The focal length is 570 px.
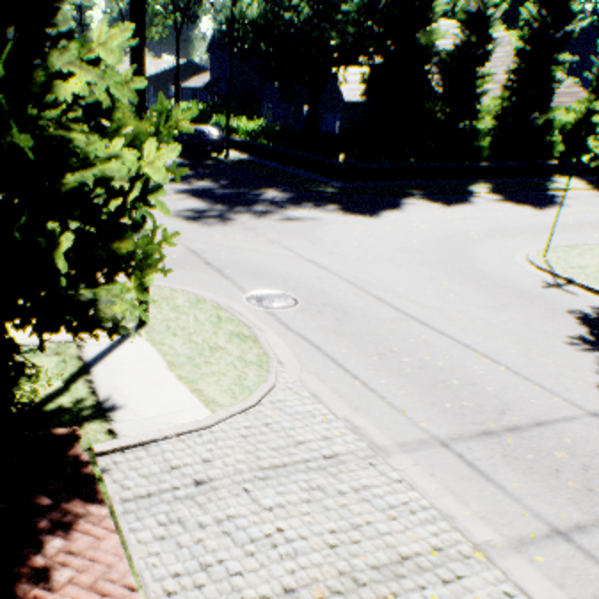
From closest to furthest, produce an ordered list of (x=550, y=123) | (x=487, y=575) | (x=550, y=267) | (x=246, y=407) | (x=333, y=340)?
(x=487, y=575) → (x=246, y=407) → (x=333, y=340) → (x=550, y=267) → (x=550, y=123)

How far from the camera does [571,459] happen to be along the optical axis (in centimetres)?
762

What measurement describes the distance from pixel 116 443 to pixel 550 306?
10.6 m

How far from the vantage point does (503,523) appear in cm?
617

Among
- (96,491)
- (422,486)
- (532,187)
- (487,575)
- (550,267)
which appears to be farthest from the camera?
(532,187)

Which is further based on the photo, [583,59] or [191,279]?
[583,59]

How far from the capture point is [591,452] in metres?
7.85

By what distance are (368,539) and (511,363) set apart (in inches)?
225

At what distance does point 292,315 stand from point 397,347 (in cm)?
226

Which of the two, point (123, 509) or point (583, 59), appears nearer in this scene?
point (123, 509)

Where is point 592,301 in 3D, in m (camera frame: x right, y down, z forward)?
(6.51, 0.22, 14.43)

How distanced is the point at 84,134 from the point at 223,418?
379 cm

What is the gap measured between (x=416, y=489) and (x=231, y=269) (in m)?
8.88

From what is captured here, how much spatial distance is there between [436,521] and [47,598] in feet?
13.2

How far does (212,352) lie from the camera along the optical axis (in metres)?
9.37

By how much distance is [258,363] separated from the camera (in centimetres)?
916

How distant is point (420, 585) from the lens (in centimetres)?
509

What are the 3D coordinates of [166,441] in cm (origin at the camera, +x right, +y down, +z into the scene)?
(-168, 179, 683)

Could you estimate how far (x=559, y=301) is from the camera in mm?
14190

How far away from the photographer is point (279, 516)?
18.8 ft

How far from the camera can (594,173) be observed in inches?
1480

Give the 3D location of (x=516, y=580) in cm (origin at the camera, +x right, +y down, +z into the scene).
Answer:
(203, 267, 538)

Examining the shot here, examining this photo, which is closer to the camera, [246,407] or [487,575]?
[487,575]
